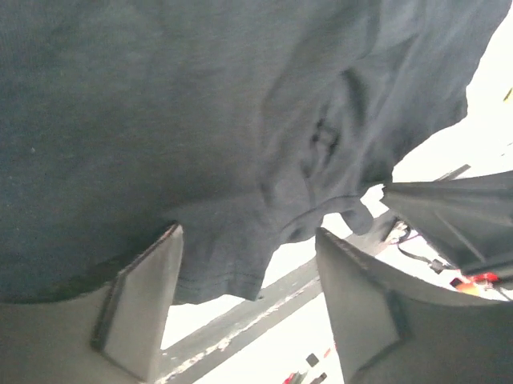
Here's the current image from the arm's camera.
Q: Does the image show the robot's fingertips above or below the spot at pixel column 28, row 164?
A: Below.
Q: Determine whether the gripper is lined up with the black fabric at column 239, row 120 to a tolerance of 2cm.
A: No.
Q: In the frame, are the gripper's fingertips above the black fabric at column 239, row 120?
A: No.
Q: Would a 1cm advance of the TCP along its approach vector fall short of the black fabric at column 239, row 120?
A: Yes.
